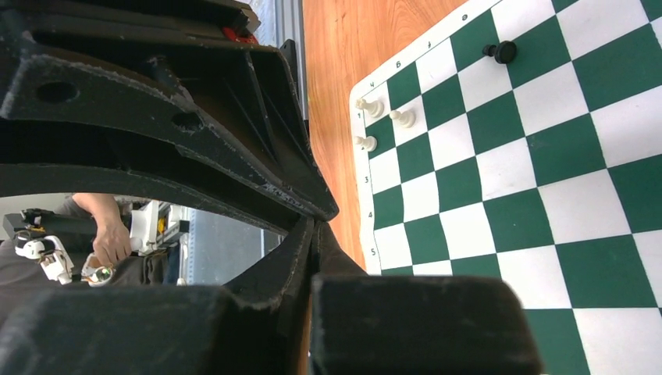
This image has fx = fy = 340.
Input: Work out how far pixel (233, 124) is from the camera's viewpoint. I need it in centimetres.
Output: 13.0cm
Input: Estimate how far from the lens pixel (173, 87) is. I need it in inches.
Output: 3.9in
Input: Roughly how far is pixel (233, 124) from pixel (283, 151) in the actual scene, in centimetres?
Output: 2.6cm
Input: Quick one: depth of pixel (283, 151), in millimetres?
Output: 147mm
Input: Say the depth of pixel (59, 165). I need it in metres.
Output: 0.102m
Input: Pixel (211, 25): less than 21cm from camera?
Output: yes
